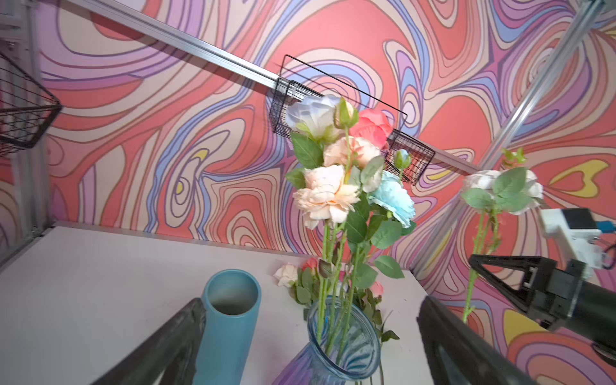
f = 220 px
**Question:** If paint floods the photo upward from the bottom, does the white flower @ (500, 190) stay clear of it longer than the teal tube vase @ (230, 317)?
**Answer:** yes

**Question:** To separate the teal tube vase @ (230, 317) from the gripper, is it good advice to move the teal tube vase @ (230, 317) toward the camera image's left?
**Answer:** yes

**Question:** Which side of the image, right or left, is farther from the white flower @ (500, 190)?
**Answer:** left

**Question:** Judged from the camera's view, is the sentence 'the white flower @ (500, 190) is not on the gripper's left' false or true?
**Answer:** true

**Question:** Would the teal tube vase @ (230, 317) survive a crop that discards everything to the left of the gripper?
**Answer:** no

